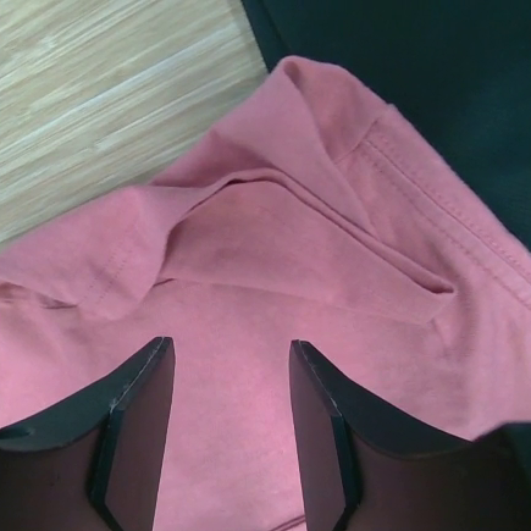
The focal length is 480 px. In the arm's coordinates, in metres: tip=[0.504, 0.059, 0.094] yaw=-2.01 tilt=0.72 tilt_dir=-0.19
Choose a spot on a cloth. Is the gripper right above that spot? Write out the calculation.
Cloth: pixel (313, 222)
Spot straight below the gripper: (265, 304)
Offset right in the image ≈ 0.022 m
Offset up in the image ≈ 0.038 m
Image right, in the arm's axes = (cos(yaw), sin(yaw)) = (cos(-2.01), sin(-2.01)) = (-0.425, -0.905)
Image up, in the arm's axes = (-sin(yaw), cos(yaw)) = (0.905, -0.425)
Move = offset right · image right + offset up · image up = 0.022 · (-0.425, -0.905) + 0.038 · (0.905, -0.425) = (0.025, -0.036) m
Goal = tip + move = (0.504, 0.059) + (0.025, -0.036) = (0.529, 0.023) m
Length of the move = √(0.025² + (-0.036)²) = 0.044 m
Lined up (within 0.02 m)? 0.044 ≥ 0.02, so no
